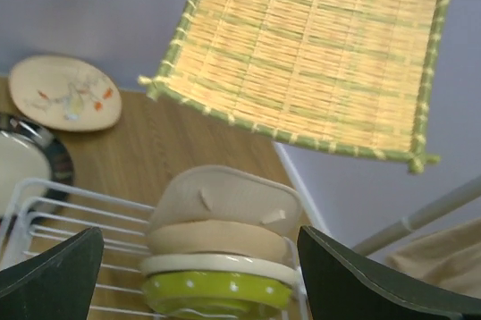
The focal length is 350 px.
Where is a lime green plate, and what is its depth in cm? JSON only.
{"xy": [203, 296], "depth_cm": 38.4}
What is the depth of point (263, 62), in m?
0.283
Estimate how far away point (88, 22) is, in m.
0.665
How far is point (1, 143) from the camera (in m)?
0.556
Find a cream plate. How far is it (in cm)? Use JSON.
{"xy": [62, 92], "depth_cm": 67.0}
